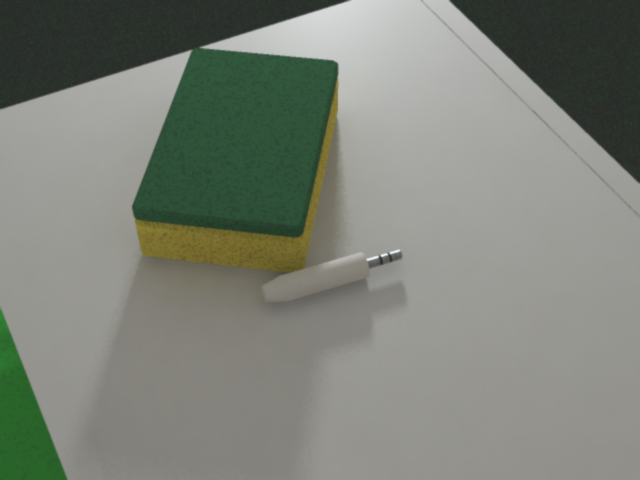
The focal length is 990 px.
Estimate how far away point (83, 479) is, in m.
0.299
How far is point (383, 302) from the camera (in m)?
0.345
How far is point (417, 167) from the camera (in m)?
0.389
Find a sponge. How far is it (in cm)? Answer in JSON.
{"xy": [240, 161], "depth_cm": 35.4}
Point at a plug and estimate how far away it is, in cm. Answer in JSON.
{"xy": [324, 276], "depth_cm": 34.2}
